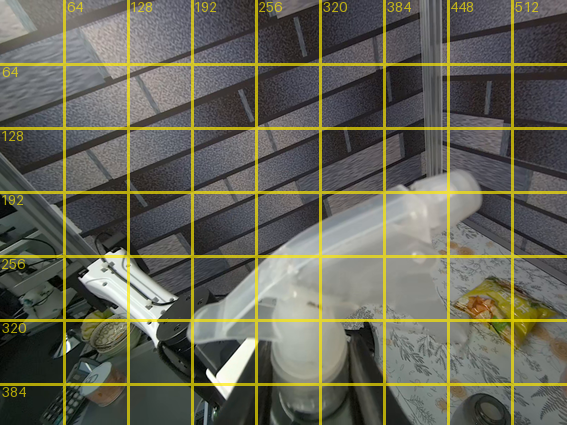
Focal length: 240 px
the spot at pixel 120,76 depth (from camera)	52.3 centimeters
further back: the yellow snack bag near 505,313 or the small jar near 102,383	the small jar
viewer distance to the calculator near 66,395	71.0 centimeters
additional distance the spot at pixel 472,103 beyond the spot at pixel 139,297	20.8 centimeters
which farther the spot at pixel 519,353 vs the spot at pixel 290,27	the spot at pixel 290,27
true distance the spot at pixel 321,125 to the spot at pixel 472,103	38.5 centimeters
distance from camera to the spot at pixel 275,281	7.3 centimeters
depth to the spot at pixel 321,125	63.9 centimeters
